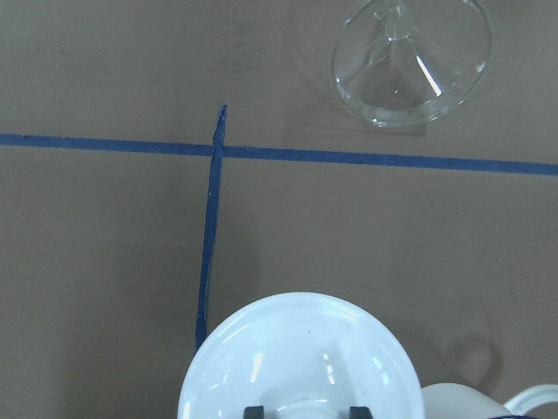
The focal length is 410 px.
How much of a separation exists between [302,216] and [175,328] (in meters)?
0.14

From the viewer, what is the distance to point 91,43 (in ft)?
1.16

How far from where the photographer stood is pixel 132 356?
323mm

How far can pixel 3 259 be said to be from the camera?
334mm

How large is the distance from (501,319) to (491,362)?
0.113 ft

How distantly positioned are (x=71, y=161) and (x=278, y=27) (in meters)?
0.21

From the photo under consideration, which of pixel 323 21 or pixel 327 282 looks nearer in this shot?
pixel 327 282

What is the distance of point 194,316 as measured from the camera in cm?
32.5

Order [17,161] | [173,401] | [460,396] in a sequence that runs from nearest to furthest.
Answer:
1. [460,396]
2. [173,401]
3. [17,161]

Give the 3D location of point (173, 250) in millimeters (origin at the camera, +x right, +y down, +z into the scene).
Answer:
(-86, 32, 332)

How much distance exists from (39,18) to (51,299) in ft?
0.81

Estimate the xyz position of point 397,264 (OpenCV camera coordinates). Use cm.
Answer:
(9.5, 4.2, 32.8)

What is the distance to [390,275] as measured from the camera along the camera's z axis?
1.072 feet

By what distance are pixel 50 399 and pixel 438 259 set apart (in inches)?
13.01

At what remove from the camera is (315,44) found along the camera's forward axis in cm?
35.2

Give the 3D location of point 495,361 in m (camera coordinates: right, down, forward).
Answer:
(0.170, 0.118, 0.317)

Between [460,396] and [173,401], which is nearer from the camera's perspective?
[460,396]

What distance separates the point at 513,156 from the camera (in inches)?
13.27

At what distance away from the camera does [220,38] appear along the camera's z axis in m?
0.35

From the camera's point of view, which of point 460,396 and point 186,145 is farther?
point 186,145

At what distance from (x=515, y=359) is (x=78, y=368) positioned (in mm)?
347

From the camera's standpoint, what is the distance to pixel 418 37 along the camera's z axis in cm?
34.9

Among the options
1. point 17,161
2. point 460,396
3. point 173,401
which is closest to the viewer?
point 460,396
